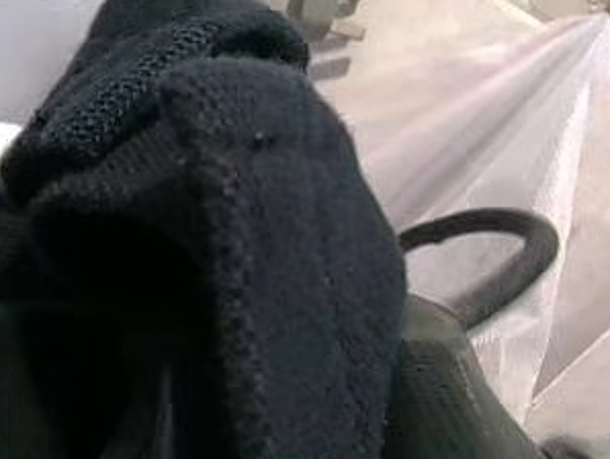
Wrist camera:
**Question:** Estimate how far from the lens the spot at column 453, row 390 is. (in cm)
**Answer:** Around 6.9 cm

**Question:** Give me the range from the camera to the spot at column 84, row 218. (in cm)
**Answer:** Around 7.3 cm

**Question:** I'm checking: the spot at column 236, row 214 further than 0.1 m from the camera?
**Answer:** No

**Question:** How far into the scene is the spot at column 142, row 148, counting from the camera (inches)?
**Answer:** Around 2.8 in

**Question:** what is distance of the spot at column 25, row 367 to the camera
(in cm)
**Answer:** Around 8.1 cm

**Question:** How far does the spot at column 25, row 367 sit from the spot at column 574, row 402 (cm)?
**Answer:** Around 41.3 cm

